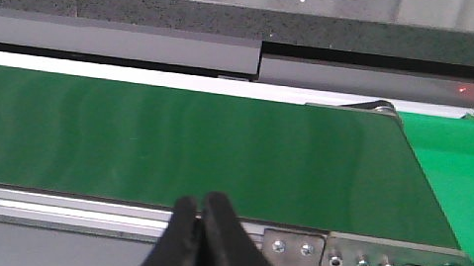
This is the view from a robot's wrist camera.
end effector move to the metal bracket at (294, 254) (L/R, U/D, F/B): Right 0.051 metres, then down 0.108 metres, then forward 0.131 metres.
